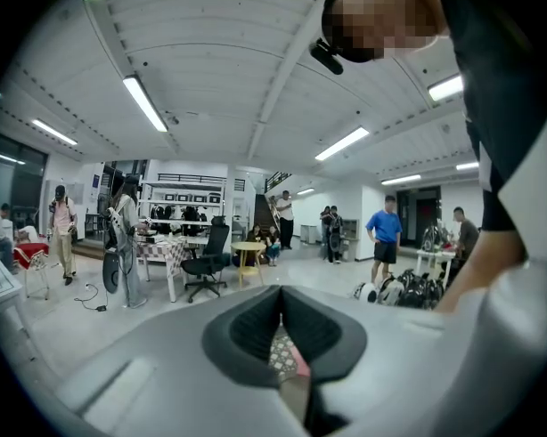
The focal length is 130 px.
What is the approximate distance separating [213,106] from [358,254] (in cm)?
497.2

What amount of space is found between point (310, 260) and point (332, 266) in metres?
0.746

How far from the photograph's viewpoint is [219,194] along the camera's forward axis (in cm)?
284.4

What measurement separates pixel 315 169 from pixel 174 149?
3800 millimetres

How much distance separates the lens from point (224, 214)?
324.0 cm

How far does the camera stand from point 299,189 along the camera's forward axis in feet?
18.385

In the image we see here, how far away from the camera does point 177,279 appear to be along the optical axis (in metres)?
1.927

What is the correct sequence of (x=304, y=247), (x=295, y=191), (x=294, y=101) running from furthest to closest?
(x=295, y=191) → (x=304, y=247) → (x=294, y=101)

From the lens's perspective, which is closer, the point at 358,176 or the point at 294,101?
the point at 294,101

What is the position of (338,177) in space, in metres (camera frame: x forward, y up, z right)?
(4.224, 1.413, 2.206)

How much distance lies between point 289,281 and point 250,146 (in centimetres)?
285.6

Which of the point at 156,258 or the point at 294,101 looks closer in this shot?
the point at 156,258

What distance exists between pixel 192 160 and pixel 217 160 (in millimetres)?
662

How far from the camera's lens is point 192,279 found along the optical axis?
2003mm

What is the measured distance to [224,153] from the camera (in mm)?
3184

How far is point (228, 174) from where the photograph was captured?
3.253m

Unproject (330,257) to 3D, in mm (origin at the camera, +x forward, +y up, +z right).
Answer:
(3714, -1168, 1675)

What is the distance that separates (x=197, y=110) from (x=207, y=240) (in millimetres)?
2483

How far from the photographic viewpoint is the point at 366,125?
1.761 m

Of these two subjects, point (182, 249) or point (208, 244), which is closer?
point (182, 249)

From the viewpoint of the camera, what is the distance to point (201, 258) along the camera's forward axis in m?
1.839

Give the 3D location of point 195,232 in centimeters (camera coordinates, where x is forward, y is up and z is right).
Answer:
(380.8, -43.6, -239.9)

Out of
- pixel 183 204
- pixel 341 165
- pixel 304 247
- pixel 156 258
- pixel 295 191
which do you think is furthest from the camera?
pixel 295 191
